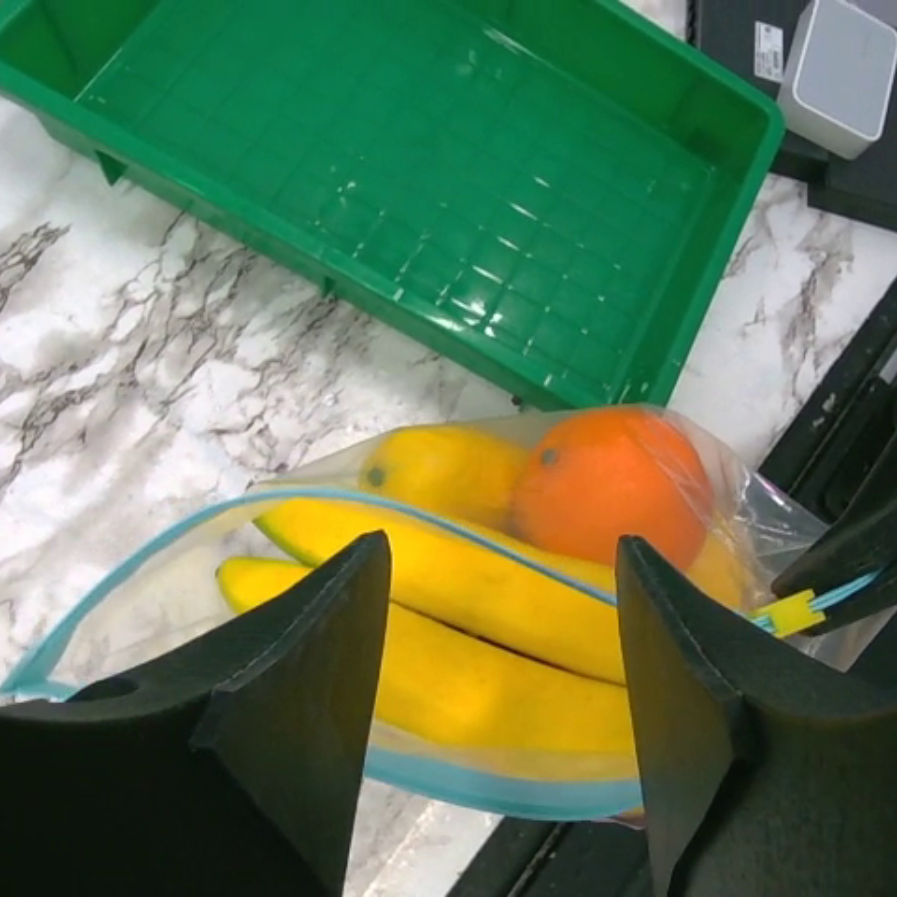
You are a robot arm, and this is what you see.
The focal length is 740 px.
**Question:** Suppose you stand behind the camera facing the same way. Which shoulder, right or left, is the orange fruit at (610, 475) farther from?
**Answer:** left

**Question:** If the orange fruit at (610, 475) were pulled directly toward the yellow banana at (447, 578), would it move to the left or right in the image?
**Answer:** left

